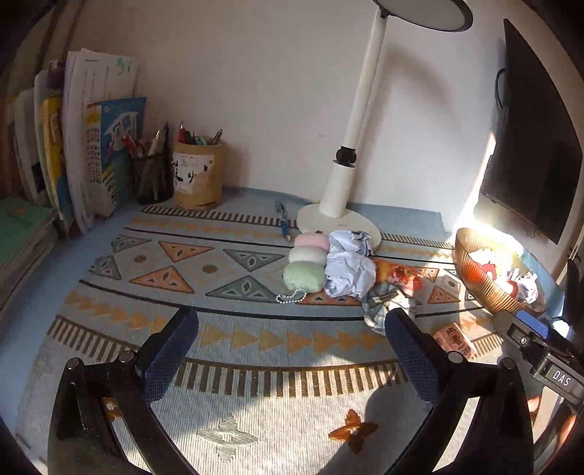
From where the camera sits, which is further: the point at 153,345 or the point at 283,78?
the point at 283,78

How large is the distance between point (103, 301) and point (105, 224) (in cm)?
18.5

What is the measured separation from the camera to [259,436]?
12.1 cm

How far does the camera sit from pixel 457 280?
1.116ft

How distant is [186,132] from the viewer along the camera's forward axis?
1.091 ft

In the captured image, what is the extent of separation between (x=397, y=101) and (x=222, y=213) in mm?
421

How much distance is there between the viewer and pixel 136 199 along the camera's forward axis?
0.371 m

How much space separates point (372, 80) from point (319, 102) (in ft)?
0.381

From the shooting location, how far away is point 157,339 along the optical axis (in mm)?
72

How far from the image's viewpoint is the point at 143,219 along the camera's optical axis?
0.327 meters

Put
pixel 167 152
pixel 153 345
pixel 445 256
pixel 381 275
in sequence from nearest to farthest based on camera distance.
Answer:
pixel 153 345 < pixel 381 275 < pixel 167 152 < pixel 445 256

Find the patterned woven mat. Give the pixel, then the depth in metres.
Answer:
[218,277], 0.258 metres

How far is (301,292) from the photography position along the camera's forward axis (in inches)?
10.32

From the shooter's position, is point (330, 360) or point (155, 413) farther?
point (330, 360)

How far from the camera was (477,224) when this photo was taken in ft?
1.764

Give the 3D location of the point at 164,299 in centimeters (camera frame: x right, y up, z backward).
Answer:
(-13.6, -6.0, -21.1)

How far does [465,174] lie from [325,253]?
0.501 metres

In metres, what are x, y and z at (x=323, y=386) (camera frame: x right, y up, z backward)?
(0.030, -0.125, -0.167)
